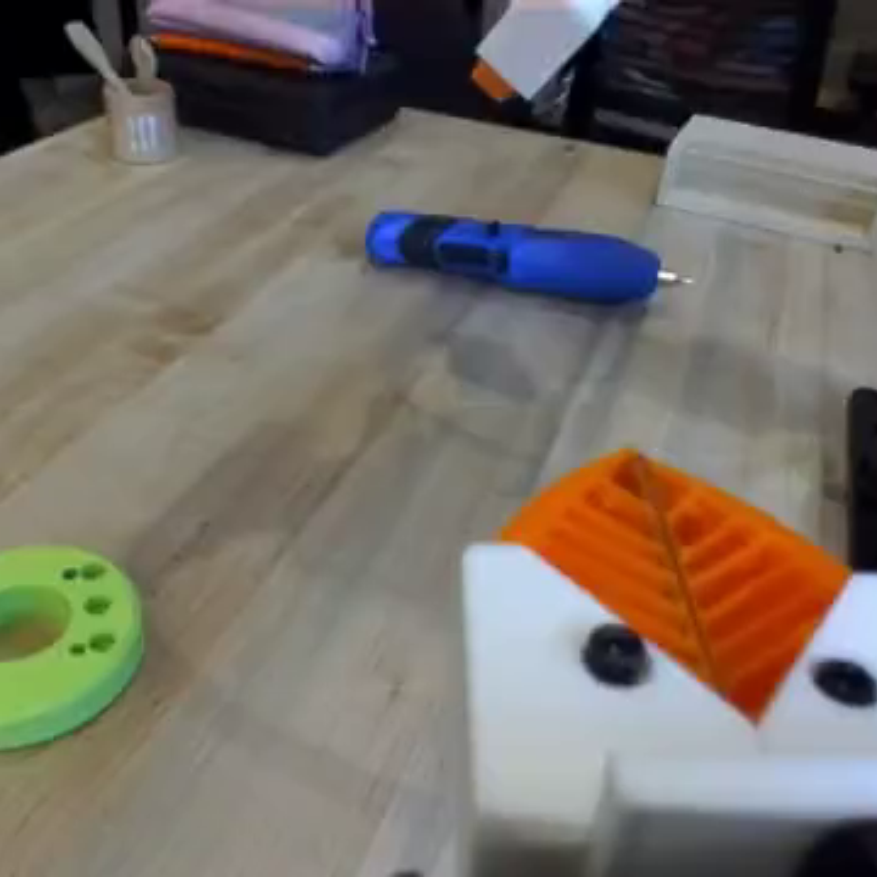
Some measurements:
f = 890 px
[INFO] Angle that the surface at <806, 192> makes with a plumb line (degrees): 18
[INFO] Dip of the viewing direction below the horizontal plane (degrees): 36
